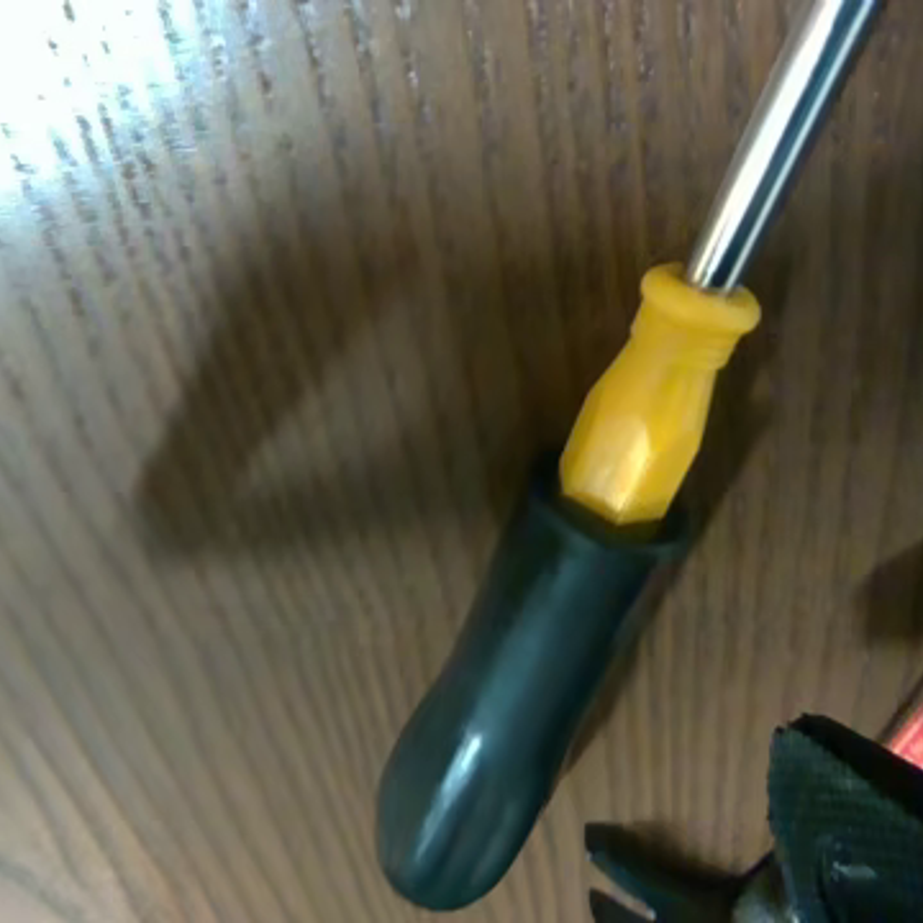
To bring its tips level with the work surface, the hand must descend 0.024 m.
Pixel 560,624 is 0.015 m above the work surface.
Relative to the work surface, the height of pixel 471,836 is 0.019 m.
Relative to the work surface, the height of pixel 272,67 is 0.000 m.
